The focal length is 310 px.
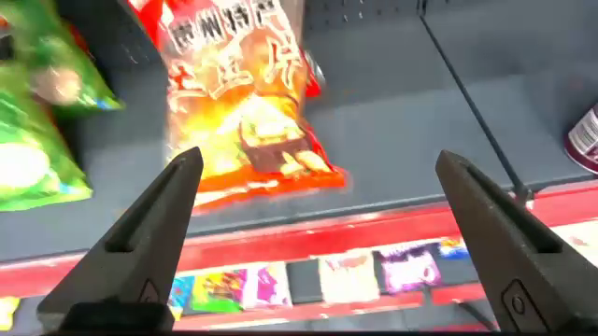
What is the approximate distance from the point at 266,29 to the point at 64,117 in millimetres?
332

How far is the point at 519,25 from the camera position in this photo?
393mm

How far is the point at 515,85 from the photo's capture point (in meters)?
0.343

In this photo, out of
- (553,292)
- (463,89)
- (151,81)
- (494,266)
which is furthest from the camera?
(151,81)

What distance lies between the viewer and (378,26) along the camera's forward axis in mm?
439

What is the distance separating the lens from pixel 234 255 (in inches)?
12.12

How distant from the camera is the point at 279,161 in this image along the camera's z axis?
289 mm

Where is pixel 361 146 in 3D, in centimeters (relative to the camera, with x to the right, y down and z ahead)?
(6.7, -2.9, 33.1)

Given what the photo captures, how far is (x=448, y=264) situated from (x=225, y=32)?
1.953 feet

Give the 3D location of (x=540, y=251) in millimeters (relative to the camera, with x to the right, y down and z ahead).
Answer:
(62, 20, 79)

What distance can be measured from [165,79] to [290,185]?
0.916 feet

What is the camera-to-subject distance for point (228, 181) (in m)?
0.302

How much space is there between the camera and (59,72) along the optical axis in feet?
1.318

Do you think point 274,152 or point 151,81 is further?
point 151,81

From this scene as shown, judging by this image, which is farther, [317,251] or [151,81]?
[151,81]

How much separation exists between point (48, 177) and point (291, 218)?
0.273 meters

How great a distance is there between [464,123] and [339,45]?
0.202 meters

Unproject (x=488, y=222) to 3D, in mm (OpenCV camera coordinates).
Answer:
(56, 14, 91)

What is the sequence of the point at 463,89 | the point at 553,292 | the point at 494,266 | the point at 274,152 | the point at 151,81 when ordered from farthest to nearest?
the point at 151,81 → the point at 463,89 → the point at 274,152 → the point at 494,266 → the point at 553,292

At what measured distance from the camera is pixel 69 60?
40.1 cm

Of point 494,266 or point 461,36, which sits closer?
point 494,266

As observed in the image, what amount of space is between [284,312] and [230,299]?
11.8 cm

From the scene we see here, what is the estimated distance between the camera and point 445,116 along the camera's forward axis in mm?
335
